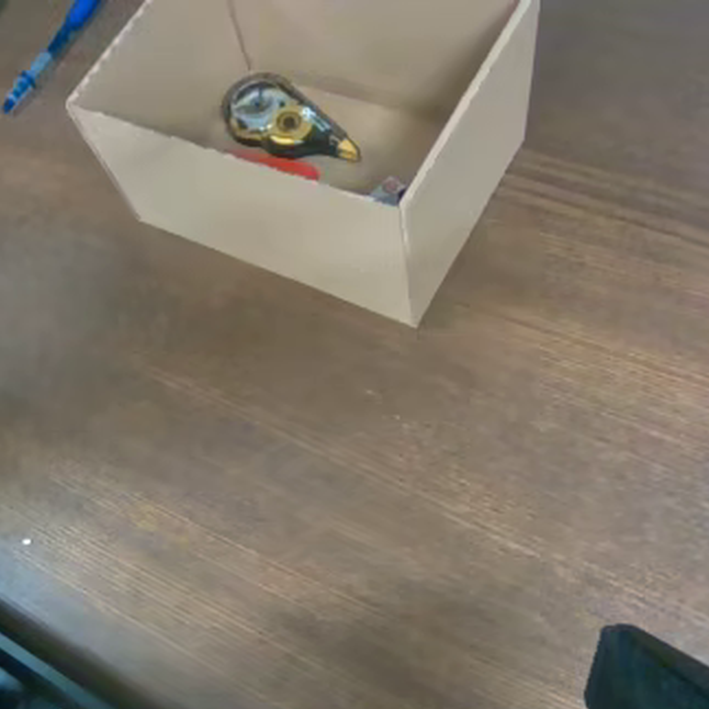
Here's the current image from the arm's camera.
The approach depth from the fingertips to the box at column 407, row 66 is about 14.6 inches.
Measured left/right from the fingertips, the box sits 3.3 inches right.
